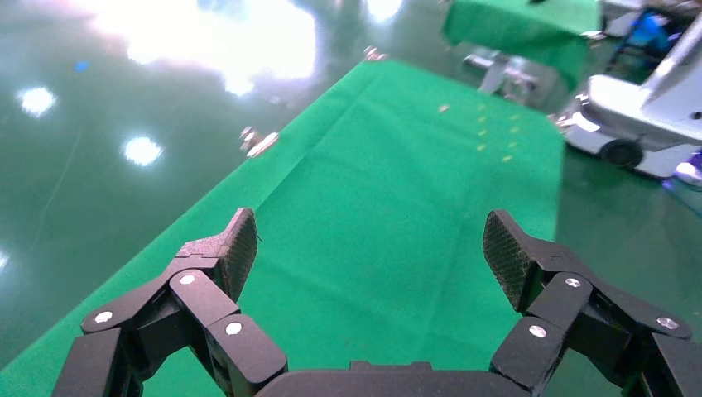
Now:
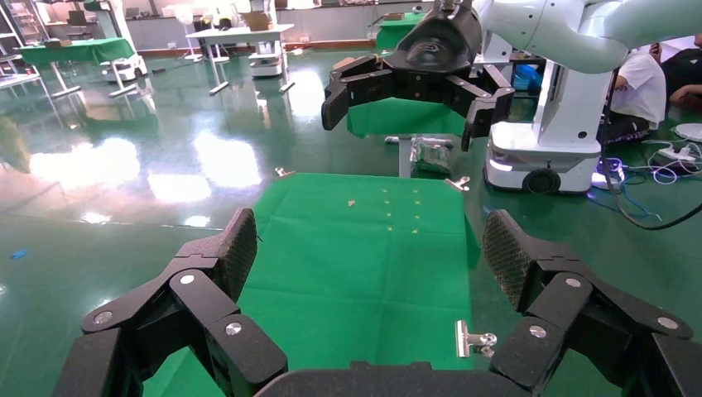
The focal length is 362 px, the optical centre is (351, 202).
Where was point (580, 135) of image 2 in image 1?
[693, 115]
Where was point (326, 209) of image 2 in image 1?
[416, 107]
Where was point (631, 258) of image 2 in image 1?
[685, 258]
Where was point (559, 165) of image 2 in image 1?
[651, 141]
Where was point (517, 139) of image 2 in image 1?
[618, 99]
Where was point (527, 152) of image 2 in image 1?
[623, 117]
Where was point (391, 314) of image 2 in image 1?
[469, 231]
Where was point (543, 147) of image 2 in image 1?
[644, 117]
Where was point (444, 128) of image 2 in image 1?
[553, 60]
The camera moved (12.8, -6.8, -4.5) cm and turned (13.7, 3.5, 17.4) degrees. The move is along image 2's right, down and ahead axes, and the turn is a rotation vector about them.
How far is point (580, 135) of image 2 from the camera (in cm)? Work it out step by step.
Match in image 1: (693, 115)
Lens distortion: small
Without the rotation = (693, 115) rotated by (-13.7, -3.5, -17.4) degrees = (612, 120)
Shift in x = 612 - 580 = 32 px
Pixels from centre = 612 - 351 = 261 px
Depth = (focal length * move right - pixels from centre * move ahead) / shift = (362 * 12.8 - 261 * (-4.5)) / 32 = (4633.6 - (-1174.5)) / 32 = 5808.1 / 32 = 181.5 cm
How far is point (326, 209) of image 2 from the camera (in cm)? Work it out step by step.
Match in image 1: (416, 107)
Lens distortion: small
Without the rotation = (416, 107) rotated by (-13.7, -3.5, -17.4) degrees = (374, 184)
Shift in x = 374 - 326 = 48 px
Pixels from centre = 374 - 351 = 23 px
Depth = (focal length * move right - pixels from centre * move ahead) / shift = (362 * 12.8 - 23 * (-4.5)) / 48 = (4633.6 - (-103.5)) / 48 = 4737.1 / 48 = 98.7 cm
